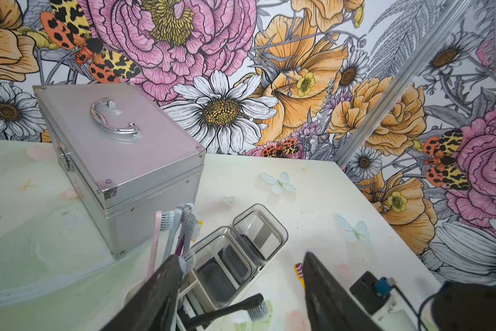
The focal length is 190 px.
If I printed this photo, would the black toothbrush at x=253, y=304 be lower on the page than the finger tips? yes
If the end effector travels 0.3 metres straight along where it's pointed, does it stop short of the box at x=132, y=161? no
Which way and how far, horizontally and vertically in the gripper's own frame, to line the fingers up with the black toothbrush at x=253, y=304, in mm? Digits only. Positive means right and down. (9, 85)
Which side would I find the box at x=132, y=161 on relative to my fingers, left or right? left
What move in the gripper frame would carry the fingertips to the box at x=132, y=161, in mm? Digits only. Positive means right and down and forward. (-150, 27, 162)
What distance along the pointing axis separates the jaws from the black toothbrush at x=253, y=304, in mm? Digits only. 27
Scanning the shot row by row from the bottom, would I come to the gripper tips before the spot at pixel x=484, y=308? no
